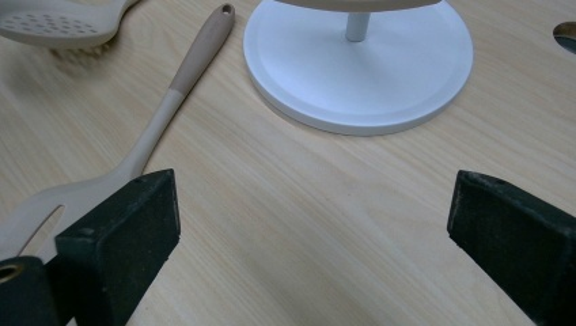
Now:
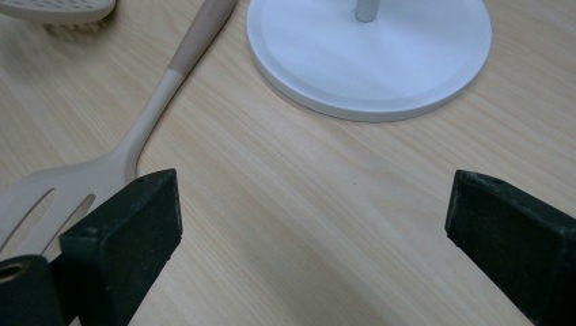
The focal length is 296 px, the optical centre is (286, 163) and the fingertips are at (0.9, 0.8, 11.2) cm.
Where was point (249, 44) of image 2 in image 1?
[246, 63]
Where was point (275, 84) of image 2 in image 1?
[271, 102]
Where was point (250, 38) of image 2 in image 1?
[247, 58]
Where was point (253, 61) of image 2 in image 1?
[250, 80]
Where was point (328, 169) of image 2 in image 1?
[323, 181]
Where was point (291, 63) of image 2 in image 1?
[286, 81]
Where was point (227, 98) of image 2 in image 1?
[226, 115]
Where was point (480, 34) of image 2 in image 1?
[462, 51]
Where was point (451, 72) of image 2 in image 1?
[437, 87]
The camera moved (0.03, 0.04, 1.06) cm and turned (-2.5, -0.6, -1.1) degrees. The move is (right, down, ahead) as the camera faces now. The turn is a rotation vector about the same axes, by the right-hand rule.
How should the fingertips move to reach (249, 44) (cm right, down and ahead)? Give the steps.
In image 1: (246, 63)
Lens distortion: small
Corrected for the turn = (246, 63) rotated by (2.5, 0.6, 1.1) degrees = (251, 48)
Shift in y = 48 − 44 = 4 px, too small to triangulate
Depth ≈ 26.0 cm
Right of the camera ≈ -3.3 cm
Down from the camera ≈ -10.6 cm
Offset = (right, down, depth) − fingertips = (-3.3, -10.6, 26.0) − (0.9, 0.8, 11.2) = (-4.2, -11.4, 14.8) cm
Between the fingers? no
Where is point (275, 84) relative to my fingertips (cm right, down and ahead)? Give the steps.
In image 1: (271, 102)
Lens distortion: small
Corrected for the turn = (271, 102) rotated by (2.5, 0.6, 1.1) degrees = (275, 88)
Shift in y = 88 − 84 = 4 px, too small to triangulate
Depth ≈ 23.9 cm
Right of the camera = (x − centre x) × depth ÷ focal length = (275 − 286) × 23.9 ÷ 296 = -0.9 cm
Down from the camera = (y − centre y) × depth ÷ focal length = (84 − 163) × 23.9 ÷ 296 = -6.4 cm
Offset = (right, down, depth) − fingertips = (-0.9, -6.4, 23.9) − (0.9, 0.8, 11.2) = (-1.8, -7.2, 12.7) cm
Between the fingers? no
